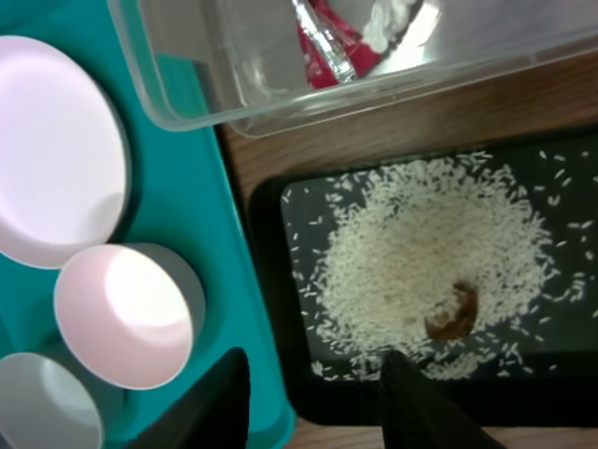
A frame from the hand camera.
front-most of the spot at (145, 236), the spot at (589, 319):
The spot at (589, 319)
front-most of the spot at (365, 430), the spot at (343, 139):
The spot at (343, 139)
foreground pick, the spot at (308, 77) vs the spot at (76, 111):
The spot at (308, 77)
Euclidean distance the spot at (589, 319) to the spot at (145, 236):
13 inches
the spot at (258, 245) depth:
11 inches
